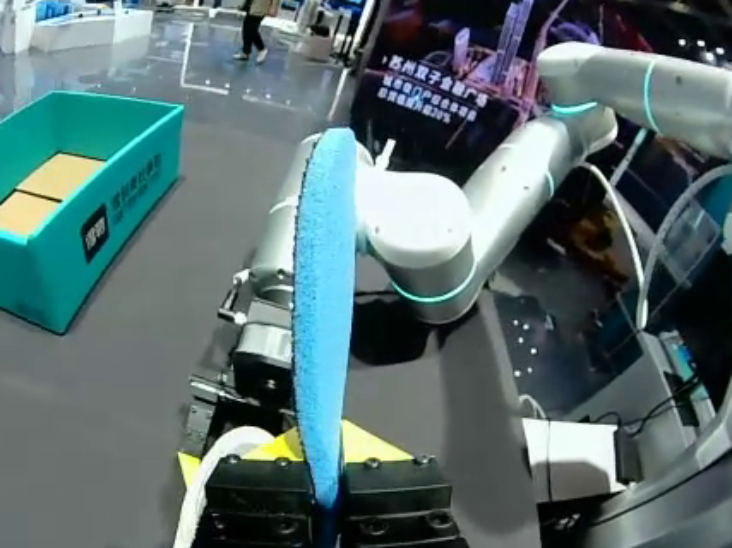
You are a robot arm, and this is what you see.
**Compare the spot at pixel column 292, row 26 with the spot at pixel column 432, row 11: which one is closer to the camera?**
spot at pixel column 432, row 11

**Compare the spot at pixel column 585, row 393 with the spot at pixel column 472, row 12: which one is closer to the camera?**
spot at pixel column 472, row 12

**Compare the spot at pixel column 453, row 545 with the spot at pixel column 590, row 286: which one is closer to the camera?**
spot at pixel column 453, row 545

